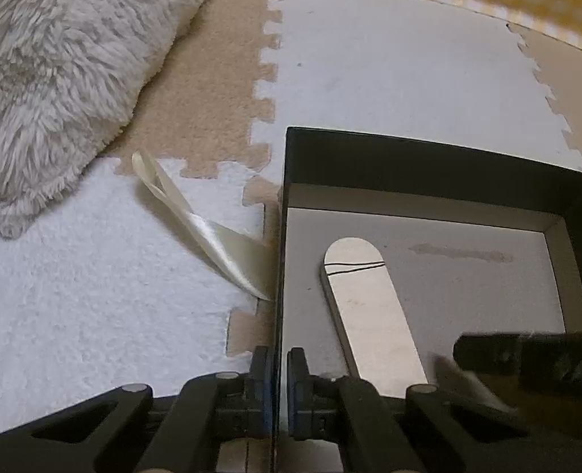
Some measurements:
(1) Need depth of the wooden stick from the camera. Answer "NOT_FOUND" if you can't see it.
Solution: approx. 20.9 cm
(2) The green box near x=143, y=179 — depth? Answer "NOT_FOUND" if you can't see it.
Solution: NOT_FOUND
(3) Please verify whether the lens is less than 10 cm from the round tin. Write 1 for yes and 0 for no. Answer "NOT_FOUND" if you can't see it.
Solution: NOT_FOUND
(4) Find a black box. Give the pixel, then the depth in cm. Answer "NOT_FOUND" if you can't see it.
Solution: x=441, y=167, 21.8 cm
